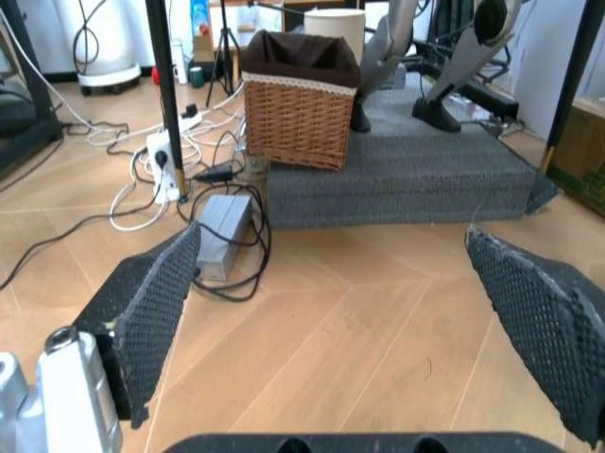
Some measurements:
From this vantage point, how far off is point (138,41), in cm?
Approximately 229.9 cm.
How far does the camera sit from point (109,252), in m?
Approximately 0.868 m.
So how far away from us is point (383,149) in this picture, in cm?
Approximately 100.0 cm.
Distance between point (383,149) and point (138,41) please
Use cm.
Approximately 215.9 cm.
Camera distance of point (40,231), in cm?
Approximately 95.2 cm.
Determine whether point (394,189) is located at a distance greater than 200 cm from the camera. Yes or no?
No.
